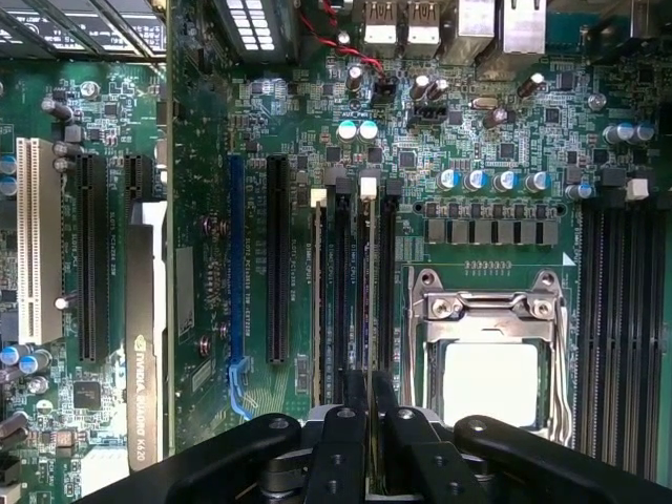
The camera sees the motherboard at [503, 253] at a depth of nineteen centimetres.
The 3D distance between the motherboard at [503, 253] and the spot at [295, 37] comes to thirteen centimetres.
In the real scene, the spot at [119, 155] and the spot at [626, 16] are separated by twenty-two centimetres, point to point.
